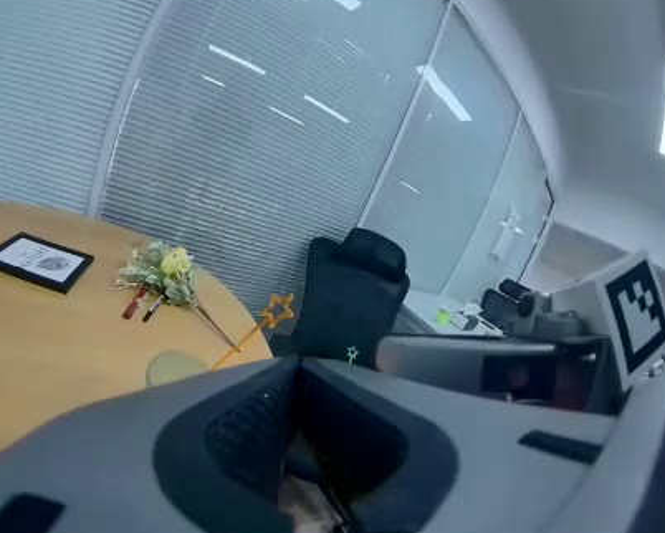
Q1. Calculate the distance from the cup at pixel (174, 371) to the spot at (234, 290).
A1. 852 millimetres

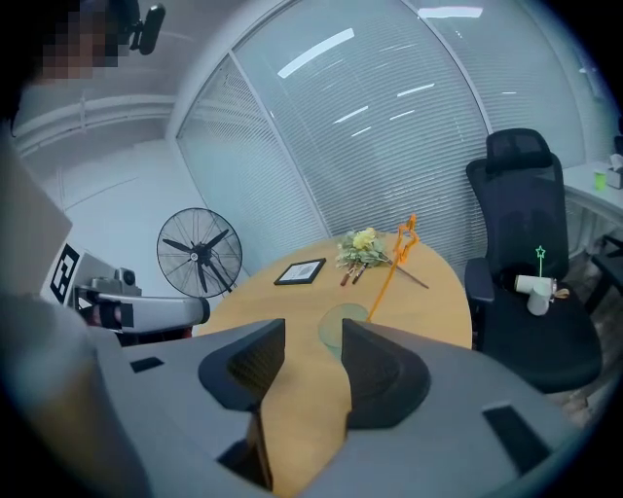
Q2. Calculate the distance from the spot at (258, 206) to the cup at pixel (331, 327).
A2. 1081 millimetres

